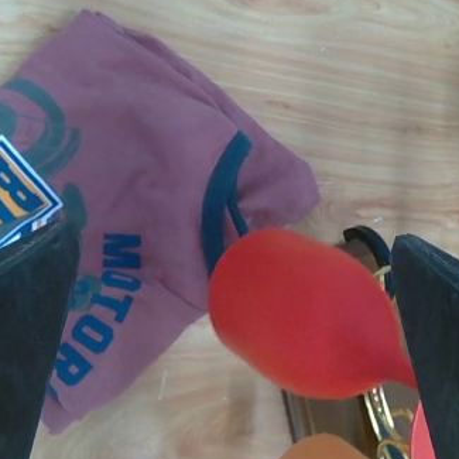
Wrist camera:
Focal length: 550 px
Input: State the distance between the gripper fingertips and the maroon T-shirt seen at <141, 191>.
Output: Approximately 248 mm
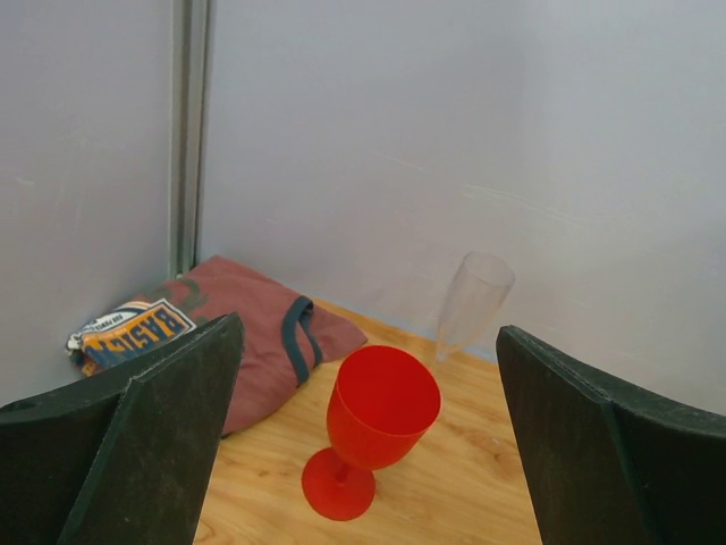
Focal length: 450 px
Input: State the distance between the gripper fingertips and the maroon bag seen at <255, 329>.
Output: Approximately 399 mm
